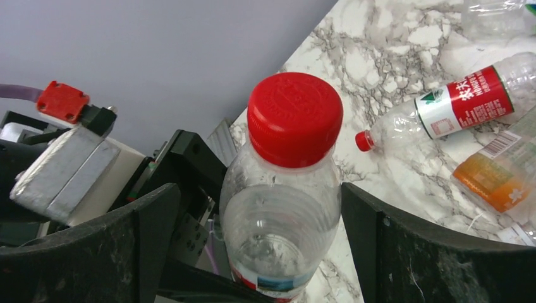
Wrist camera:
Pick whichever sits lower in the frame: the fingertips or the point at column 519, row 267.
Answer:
In the frame, the point at column 519, row 267 appears lower than the fingertips.
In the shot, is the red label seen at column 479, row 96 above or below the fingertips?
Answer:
The red label seen at column 479, row 96 appears above the fingertips in the shot.
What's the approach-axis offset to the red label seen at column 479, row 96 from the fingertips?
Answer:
17.0 cm more.
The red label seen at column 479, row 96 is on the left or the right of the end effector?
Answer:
It's right for the red label seen at column 479, row 96.
